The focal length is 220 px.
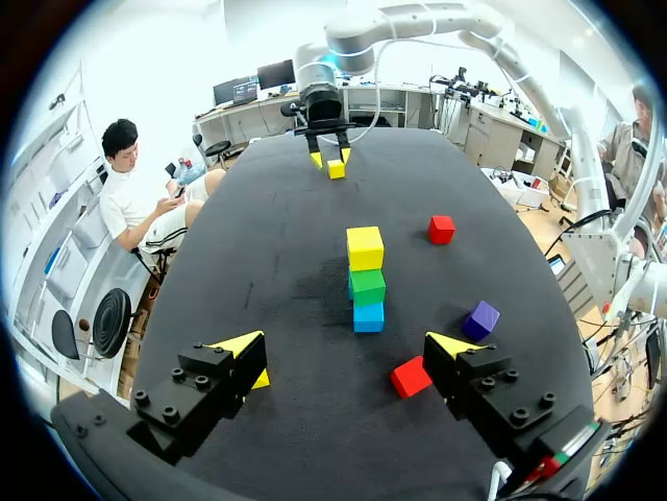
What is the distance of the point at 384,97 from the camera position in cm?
221.5

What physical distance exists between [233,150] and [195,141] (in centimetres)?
93.4

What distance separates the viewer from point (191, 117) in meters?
1.786

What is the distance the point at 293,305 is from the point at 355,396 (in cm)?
12.9

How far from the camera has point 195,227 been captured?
37.2 cm

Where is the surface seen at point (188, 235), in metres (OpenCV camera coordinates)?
(-0.310, -0.040, 0.357)

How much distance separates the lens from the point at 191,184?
3.224 feet

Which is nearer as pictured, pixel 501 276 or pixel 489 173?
pixel 501 276

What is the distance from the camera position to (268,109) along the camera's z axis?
2327 millimetres

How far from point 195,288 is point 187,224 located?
0.774 meters

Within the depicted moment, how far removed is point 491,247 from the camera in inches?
11.78

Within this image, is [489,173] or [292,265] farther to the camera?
[489,173]

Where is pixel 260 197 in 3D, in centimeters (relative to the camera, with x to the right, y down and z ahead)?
(-17.0, -11.7, 41.4)

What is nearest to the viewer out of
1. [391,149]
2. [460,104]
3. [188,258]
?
[188,258]

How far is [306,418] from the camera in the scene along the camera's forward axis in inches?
6.72

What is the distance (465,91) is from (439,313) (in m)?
2.279

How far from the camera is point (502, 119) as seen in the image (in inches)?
47.35

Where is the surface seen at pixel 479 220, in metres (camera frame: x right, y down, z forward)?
(0.248, -0.063, 0.342)

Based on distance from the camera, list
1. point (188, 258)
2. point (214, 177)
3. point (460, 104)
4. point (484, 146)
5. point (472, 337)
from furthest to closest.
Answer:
point (460, 104) > point (484, 146) > point (214, 177) > point (188, 258) > point (472, 337)

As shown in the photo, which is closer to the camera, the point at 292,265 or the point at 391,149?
the point at 292,265

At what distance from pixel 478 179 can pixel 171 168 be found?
2487 millimetres

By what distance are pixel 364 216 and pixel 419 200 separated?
0.115m

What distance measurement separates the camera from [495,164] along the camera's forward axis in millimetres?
1549
